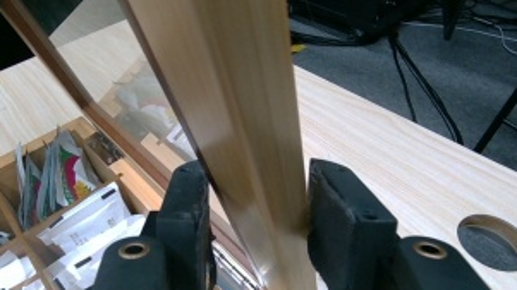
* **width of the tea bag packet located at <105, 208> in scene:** 22 mm
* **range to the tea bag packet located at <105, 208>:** 243 mm
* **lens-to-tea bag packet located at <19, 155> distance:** 254 mm
